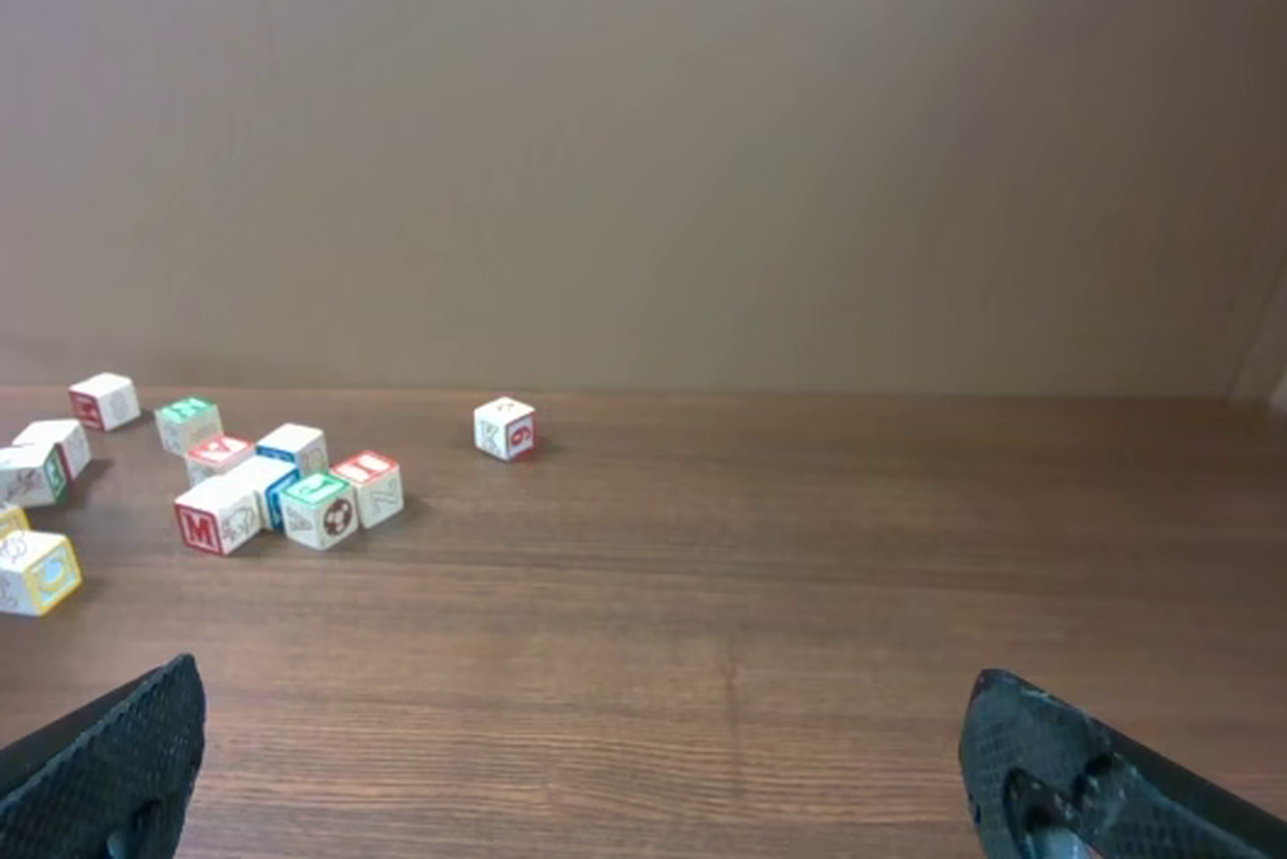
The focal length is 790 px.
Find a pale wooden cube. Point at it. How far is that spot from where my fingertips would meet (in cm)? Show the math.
Where the fingertips would meet: at (582, 708), depth ≈ 9.5 cm
Pale wooden cube: at (25, 570), depth ≈ 37.4 cm
Forward = object depth - fingertip depth = 37.4 - 9.5 = 27.9 cm
Right of the fingertips ≈ -26.7 cm
Down from the fingertips ≈ 3.8 cm
Distance = sqrt(forward^2 + right^2 + down^2) = sqrt(27.9^2 + (-26.7)^2 + 3.8^2) = 38.8 cm
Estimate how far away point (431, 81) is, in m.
0.546
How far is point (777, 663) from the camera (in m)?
0.360
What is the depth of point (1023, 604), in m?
0.397
